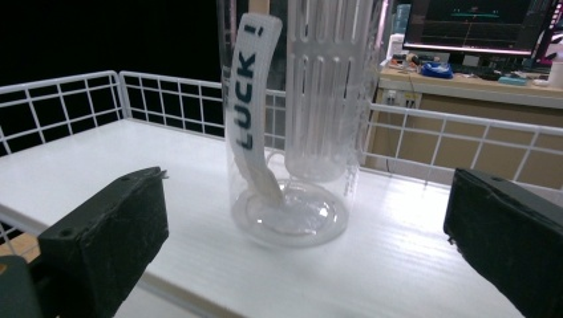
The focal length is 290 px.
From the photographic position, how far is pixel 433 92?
135.9cm

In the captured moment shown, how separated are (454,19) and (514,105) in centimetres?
65.1

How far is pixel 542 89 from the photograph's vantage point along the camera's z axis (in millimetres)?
1230

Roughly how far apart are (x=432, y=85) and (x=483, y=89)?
210mm

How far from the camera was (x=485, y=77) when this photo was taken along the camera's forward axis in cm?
138.9

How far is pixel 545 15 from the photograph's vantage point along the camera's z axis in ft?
4.698

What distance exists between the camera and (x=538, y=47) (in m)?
1.489

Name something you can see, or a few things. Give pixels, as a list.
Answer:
- bottle (292,133)
- low wire wall (465,142)

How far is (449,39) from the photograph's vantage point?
1.648 metres

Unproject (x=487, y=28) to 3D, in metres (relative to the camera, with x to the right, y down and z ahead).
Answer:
(1.127, -0.715, 1.551)

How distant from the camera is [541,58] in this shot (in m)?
1.505

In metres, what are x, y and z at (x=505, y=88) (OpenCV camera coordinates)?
(1.003, -0.321, 1.275)

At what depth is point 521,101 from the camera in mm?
1223
